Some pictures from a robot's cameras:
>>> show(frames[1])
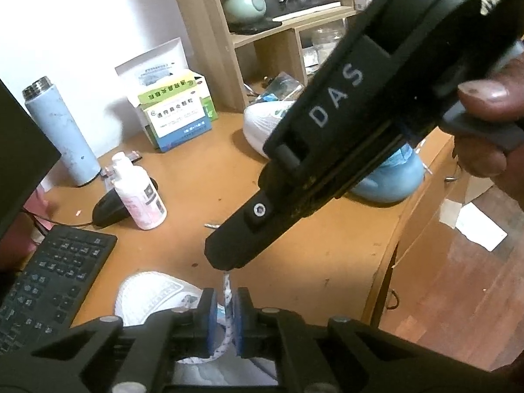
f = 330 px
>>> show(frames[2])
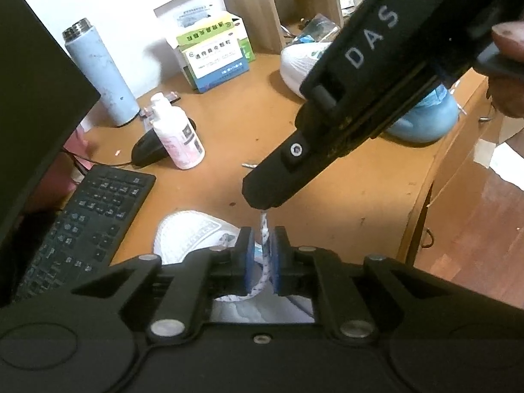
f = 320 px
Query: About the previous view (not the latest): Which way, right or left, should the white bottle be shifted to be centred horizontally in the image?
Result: right
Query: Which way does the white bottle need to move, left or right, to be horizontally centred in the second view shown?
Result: right
